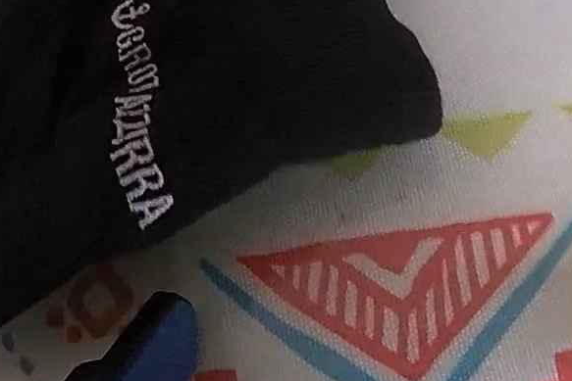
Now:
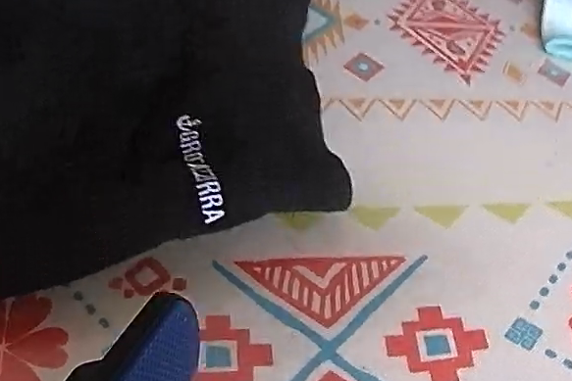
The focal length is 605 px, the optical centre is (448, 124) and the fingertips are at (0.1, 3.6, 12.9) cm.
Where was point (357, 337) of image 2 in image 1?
out of view
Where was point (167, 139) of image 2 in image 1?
[107, 53]
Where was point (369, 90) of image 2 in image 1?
out of view
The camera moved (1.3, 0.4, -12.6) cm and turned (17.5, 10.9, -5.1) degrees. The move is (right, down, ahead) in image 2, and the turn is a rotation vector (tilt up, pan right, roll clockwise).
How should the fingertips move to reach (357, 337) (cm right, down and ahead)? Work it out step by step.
In image 1: out of view, so can't triangulate
Estimated depth ~ 21.3 cm
Right of the camera ~ -3.4 cm
Down from the camera ~ 7.9 cm
From the fingertips = (right, down, depth) - fingertips = (-3.4, 7.9, 21.3) - (0.1, 3.6, 12.9) = (-3.5, 4.3, 8.4) cm
Between the fingers? no
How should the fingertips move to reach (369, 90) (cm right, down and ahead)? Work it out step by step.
In image 1: out of view, so can't triangulate
Estimated depth ~ 31.9 cm
Right of the camera = (x - centre x) * depth / focal length = (369 - 448) * 31.9 / 605 = -4.2 cm
Down from the camera = (y - centre y) * depth / focal length = (90 - 124) * 31.9 / 605 = -1.8 cm
From the fingertips = (right, down, depth) - fingertips = (-4.2, -1.8, 31.9) - (0.1, 3.6, 12.9) = (-4.3, -5.4, 19.0) cm
Between the fingers? no
